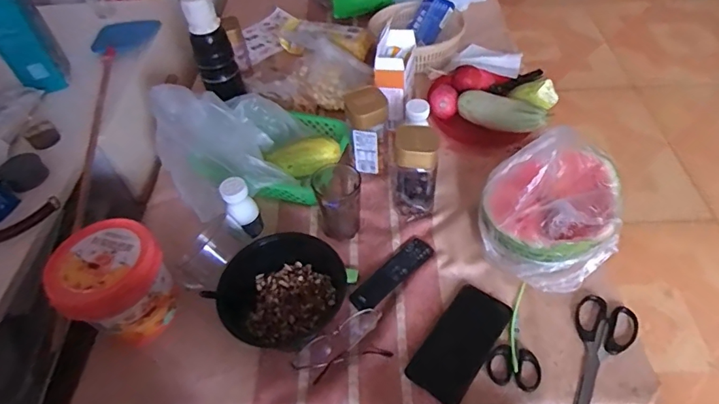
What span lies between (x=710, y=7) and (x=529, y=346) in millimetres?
1996

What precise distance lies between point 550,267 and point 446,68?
555 mm

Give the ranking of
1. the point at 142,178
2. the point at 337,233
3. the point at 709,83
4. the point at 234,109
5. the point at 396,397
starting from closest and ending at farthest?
the point at 396,397 → the point at 337,233 → the point at 234,109 → the point at 142,178 → the point at 709,83

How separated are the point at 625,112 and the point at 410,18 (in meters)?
0.840

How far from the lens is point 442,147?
0.841 m

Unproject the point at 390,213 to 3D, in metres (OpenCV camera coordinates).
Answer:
(0.051, 0.019, 0.770)

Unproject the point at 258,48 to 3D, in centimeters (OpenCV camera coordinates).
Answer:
(-24.6, -37.5, 113.5)

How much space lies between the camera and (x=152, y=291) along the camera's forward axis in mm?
603

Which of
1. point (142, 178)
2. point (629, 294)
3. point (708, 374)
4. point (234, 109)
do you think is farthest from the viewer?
point (629, 294)

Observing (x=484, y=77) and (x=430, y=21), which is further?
(x=430, y=21)

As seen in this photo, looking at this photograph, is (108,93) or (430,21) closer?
(108,93)

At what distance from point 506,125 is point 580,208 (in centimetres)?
27.8

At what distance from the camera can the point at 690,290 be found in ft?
3.683

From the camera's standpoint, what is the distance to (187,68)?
1.068 metres

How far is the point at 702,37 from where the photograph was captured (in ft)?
5.732

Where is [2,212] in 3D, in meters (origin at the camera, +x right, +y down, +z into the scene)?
(-0.528, 0.016, 0.690)

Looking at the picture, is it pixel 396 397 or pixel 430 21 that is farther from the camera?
pixel 430 21

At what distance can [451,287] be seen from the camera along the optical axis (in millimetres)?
683

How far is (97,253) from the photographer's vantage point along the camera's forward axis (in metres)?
0.596

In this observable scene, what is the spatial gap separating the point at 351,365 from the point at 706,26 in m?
2.000

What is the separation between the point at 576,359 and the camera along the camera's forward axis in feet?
1.962

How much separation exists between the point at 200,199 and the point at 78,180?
189 mm

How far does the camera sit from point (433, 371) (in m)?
0.645
